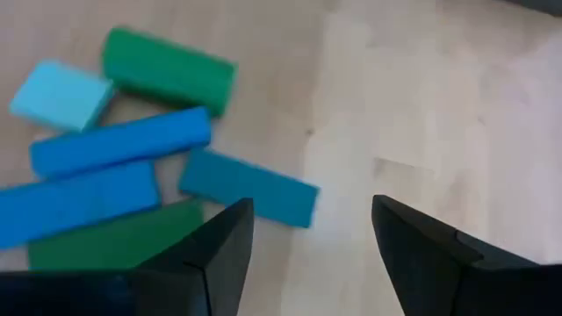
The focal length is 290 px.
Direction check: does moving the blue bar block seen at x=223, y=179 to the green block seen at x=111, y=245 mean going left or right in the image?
Left.
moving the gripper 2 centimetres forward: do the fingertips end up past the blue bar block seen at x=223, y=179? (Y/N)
N.
